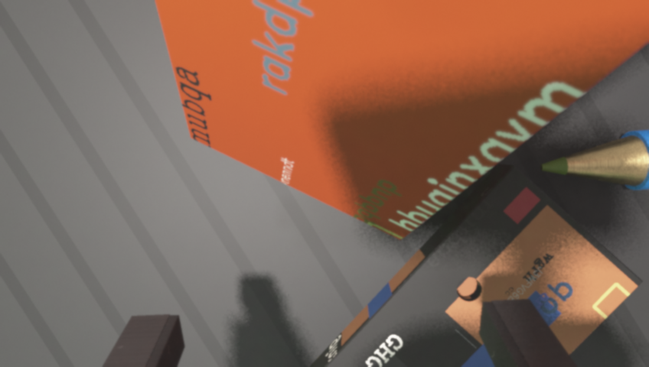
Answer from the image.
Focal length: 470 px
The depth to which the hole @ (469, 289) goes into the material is 6 mm.
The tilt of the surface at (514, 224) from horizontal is 0 deg.
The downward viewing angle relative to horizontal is 85 deg.
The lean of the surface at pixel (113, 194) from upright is 90 deg.
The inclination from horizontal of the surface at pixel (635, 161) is 14 deg.
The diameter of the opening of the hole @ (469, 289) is 8 mm.
